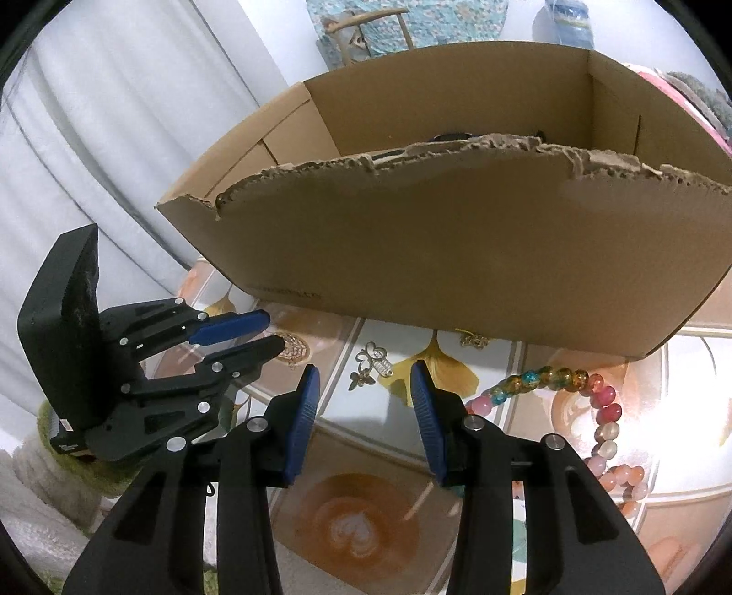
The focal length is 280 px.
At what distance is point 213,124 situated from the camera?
1.023 metres

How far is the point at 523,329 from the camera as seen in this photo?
12.1cm

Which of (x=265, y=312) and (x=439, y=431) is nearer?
(x=439, y=431)

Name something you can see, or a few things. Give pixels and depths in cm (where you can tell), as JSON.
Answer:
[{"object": "box", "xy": [458, 256], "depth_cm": 9.5}, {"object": "multicolour bead bracelet", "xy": [612, 413]}]

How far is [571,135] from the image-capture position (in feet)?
0.583

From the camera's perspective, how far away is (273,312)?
0.213 meters

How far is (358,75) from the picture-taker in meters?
0.219

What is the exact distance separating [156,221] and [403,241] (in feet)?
4.033

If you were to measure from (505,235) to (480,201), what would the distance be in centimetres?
1.5

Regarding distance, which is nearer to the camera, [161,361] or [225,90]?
[161,361]

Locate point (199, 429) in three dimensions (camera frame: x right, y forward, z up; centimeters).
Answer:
(-8.1, 11.3, -6.3)

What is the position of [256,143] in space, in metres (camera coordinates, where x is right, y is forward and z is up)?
(-0.094, 0.207, 0.139)

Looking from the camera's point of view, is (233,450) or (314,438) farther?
(314,438)

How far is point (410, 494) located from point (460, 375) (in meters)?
0.067

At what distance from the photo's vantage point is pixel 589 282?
7.6cm

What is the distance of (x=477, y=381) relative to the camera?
13.4 centimetres

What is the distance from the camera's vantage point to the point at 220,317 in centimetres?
17.9

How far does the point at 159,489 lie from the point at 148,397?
0.091 m
